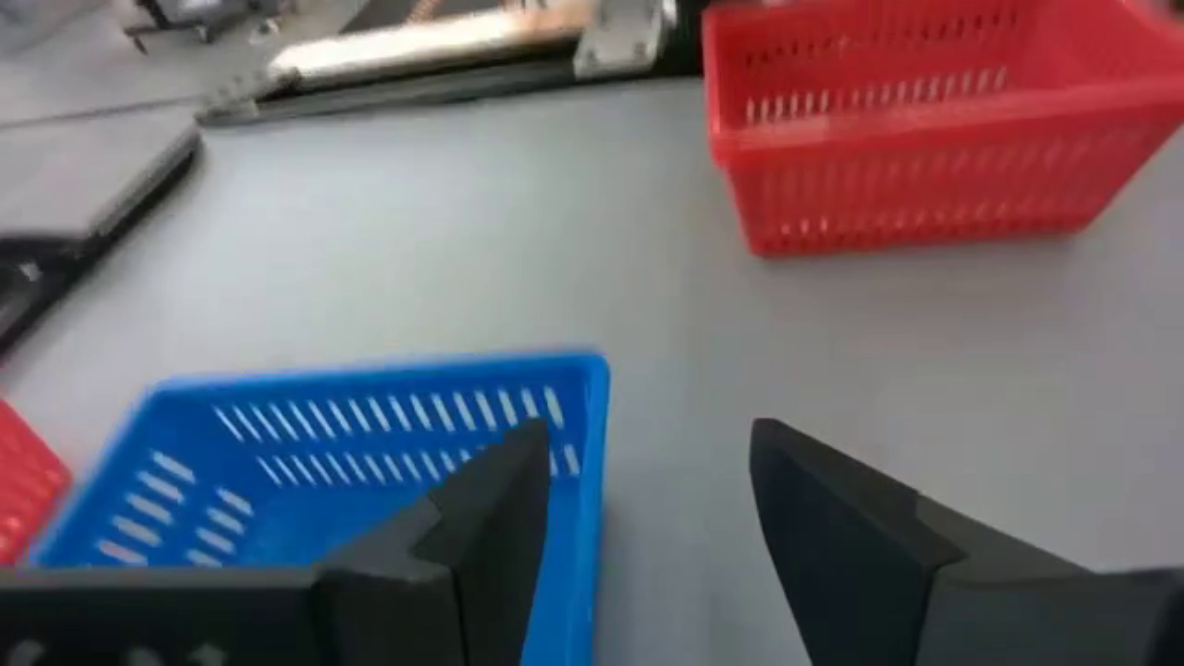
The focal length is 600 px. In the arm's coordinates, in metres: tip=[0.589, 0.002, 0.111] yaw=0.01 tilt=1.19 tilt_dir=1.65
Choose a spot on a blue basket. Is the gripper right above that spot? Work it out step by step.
Blue basket: pixel (256, 468)
Spot straight below the gripper: (688, 625)
Error right in the picture ≈ -0.141 m
Error up in the picture ≈ 0.053 m
Picture right, in the arm's axes = (cos(yaw), sin(yaw)) = (cos(0.01), sin(0.01)) = (1.000, 0.010)
Picture up, in the arm's axes = (-sin(yaw), cos(yaw)) = (-0.010, 1.000)
Move = error right × picture right + error up × picture up = -0.141 × (1.000, 0.010) + 0.053 × (-0.010, 1.000) = (-0.142, 0.052) m
Goal = tip + move = (0.589, 0.002) + (-0.142, 0.052) = (0.447, 0.054) m
Distance to move = √((-0.142)² + 0.052²) = 0.151 m
Lined up (within 0.02 m)? 0.151 ≥ 0.02, so no
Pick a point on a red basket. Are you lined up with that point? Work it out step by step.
Red basket: pixel (931, 121)
Spot straight below the gripper: (688, 625)
Error right in the picture ≈ 0.097 m
Error up in the picture ≈ 0.118 m
Picture right, in the arm's axes = (cos(yaw), sin(yaw)) = (cos(0.01), sin(0.01)) = (1.000, 0.010)
Picture up, in the arm's axes = (-sin(yaw), cos(yaw)) = (-0.010, 1.000)
Move = error right × picture right + error up × picture up = 0.097 × (1.000, 0.010) + 0.118 × (-0.010, 1.000) = (0.096, 0.119) m
Goal = tip + move = (0.589, 0.002) + (0.096, 0.119) = (0.685, 0.121) m
Distance to move = √(0.096² + 0.119²) = 0.153 m
Lined up (within 0.02 m)? 0.153 ≥ 0.02, so no
